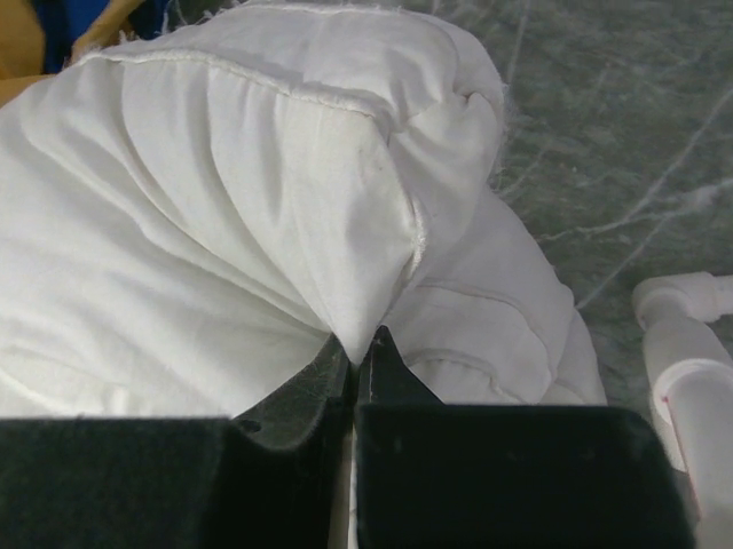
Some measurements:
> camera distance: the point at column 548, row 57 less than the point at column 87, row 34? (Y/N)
Y.
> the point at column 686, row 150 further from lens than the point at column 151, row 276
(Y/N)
Y.
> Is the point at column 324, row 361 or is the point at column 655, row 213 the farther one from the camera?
The point at column 655, row 213.
